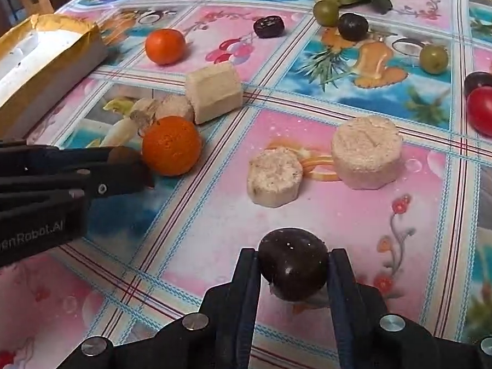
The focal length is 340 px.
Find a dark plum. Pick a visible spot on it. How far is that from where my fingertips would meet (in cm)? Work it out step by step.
Where the fingertips would meet: at (291, 264), depth ~ 12.9 cm
Dark plum: at (292, 261), depth ~ 11.3 cm
Forward = object depth - fingertip depth = 11.3 - 12.9 = -1.6 cm
Right of the fingertips ~ 0.0 cm
Down from the fingertips ~ -0.5 cm
Distance = sqrt(forward**2 + right**2 + down**2) = sqrt((-1.6)**2 + 0.0**2 + (-0.5)**2) = 1.7 cm
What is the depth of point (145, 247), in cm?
16.3
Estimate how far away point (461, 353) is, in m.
0.065
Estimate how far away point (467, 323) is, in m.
0.127
